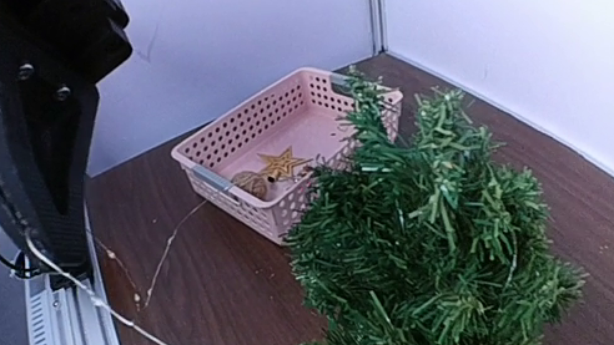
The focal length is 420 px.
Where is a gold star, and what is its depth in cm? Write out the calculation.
Position in the image: (280, 167)
Edges: (264, 168), (307, 159)
Size in the image = sqrt((307 - 264)**2 + (168 - 159)**2) = 44 px
Physical size ~ 6.7 cm
Depth = focal length * physical size / size in the image = 420 * 6.7 / 44 = 64.0 cm
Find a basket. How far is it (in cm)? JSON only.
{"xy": [296, 113], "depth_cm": 74.0}
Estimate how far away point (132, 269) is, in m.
0.535
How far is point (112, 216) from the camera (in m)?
0.625
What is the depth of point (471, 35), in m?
0.720
